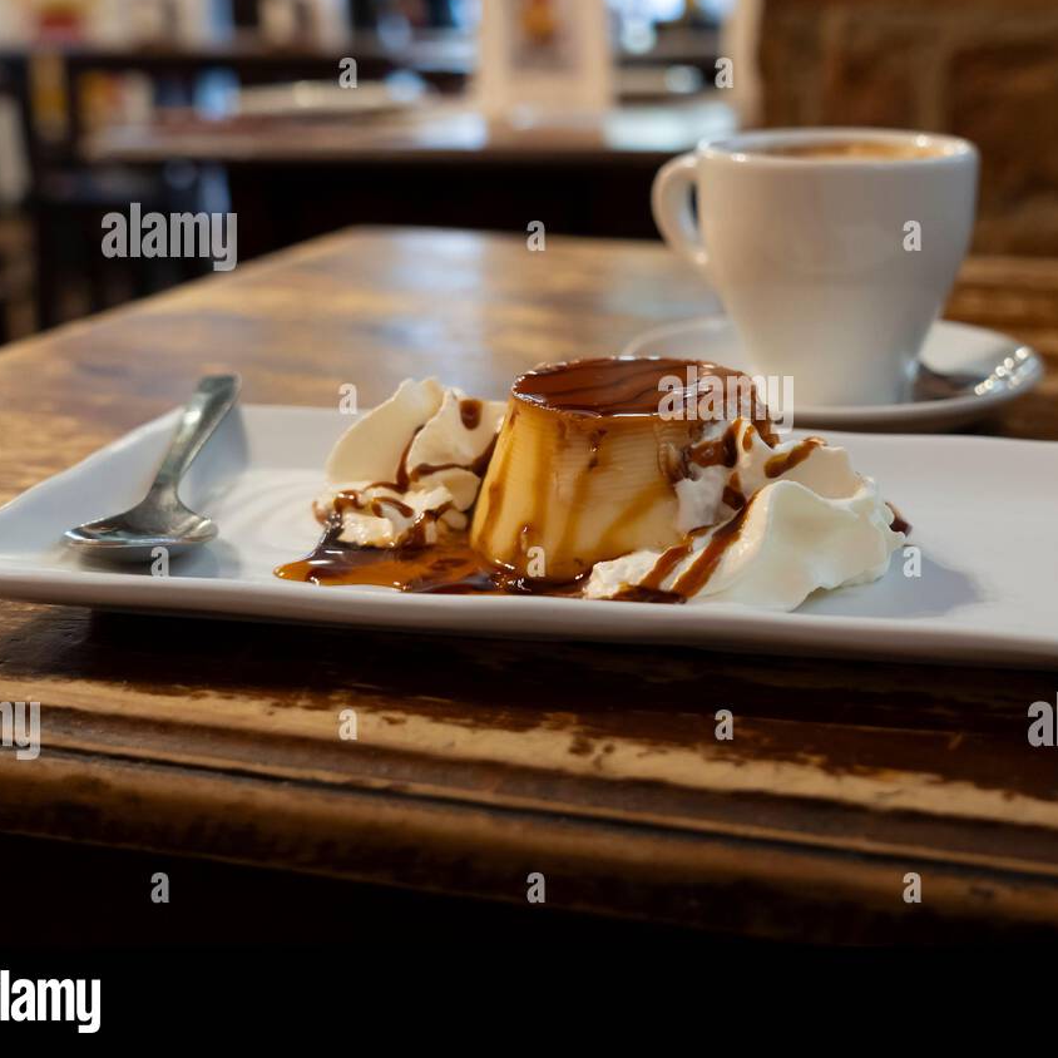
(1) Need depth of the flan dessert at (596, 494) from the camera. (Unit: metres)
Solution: 0.547 m
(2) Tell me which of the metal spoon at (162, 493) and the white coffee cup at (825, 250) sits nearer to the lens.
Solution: the metal spoon
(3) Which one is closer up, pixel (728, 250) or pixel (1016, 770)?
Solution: pixel (1016, 770)
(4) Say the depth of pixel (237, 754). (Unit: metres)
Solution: 0.481 m
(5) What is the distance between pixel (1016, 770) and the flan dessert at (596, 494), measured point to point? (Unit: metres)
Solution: 0.133 m
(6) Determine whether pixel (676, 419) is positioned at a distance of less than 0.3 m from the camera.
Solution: no
